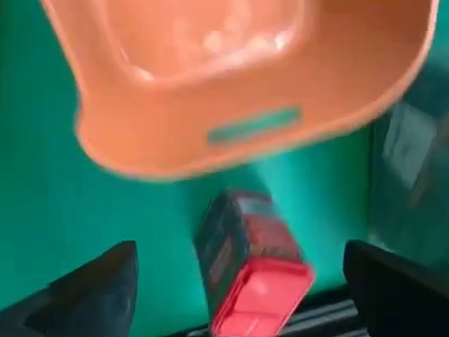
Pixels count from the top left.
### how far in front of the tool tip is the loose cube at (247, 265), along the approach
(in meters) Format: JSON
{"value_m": 0.072}

